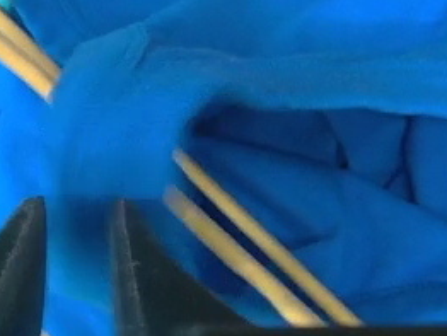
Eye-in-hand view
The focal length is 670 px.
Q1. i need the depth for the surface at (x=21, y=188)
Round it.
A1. around 33 centimeters

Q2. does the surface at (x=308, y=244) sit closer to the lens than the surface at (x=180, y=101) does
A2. nope

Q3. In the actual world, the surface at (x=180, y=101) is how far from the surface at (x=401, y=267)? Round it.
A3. around 14 centimeters

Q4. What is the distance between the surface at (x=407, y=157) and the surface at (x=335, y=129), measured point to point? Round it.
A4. around 3 centimeters

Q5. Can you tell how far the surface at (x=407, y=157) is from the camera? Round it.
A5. around 28 centimeters

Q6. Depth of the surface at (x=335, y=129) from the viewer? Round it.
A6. around 28 centimeters

